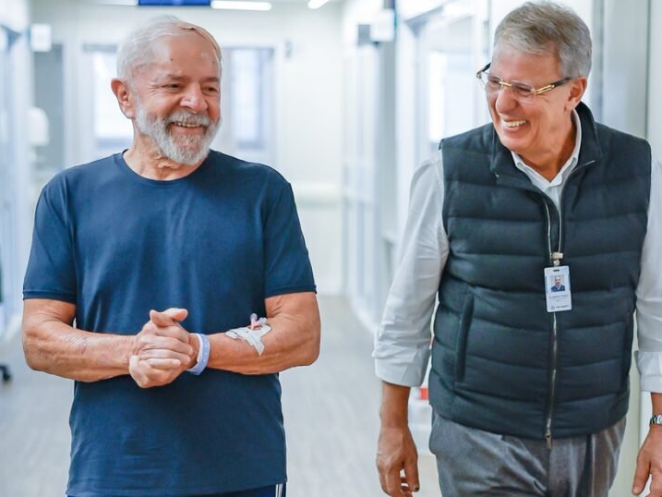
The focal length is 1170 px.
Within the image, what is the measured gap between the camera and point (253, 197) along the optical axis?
2214mm

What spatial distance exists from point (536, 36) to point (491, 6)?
2541 millimetres

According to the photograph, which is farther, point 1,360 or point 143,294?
point 1,360

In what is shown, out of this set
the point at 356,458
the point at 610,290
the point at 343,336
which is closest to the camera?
the point at 610,290

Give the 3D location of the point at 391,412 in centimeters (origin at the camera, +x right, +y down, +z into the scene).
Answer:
(13, 35, 251)

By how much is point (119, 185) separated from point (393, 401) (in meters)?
0.76

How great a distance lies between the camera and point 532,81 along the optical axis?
2.28 metres

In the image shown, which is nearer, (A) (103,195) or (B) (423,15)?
(A) (103,195)

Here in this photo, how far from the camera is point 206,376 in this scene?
7.04 ft

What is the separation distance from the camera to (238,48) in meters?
12.2

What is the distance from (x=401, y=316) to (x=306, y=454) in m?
3.63

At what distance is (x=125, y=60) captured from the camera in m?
2.22

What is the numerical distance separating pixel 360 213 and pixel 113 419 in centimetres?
901

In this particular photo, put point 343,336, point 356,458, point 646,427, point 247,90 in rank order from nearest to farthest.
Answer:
1. point 646,427
2. point 356,458
3. point 343,336
4. point 247,90

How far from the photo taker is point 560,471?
2.35 metres

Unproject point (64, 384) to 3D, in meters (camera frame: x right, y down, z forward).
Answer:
(-1.77, 0.91, 7.72)

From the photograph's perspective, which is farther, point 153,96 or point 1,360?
point 1,360

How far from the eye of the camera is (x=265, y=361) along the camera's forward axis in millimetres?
2146

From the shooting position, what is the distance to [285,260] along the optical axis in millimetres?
2196

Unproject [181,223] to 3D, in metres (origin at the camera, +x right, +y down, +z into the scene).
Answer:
(-0.28, -0.05, 2.16)

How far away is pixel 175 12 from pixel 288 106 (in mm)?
1801

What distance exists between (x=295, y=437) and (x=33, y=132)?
5.23m

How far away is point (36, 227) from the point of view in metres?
2.22
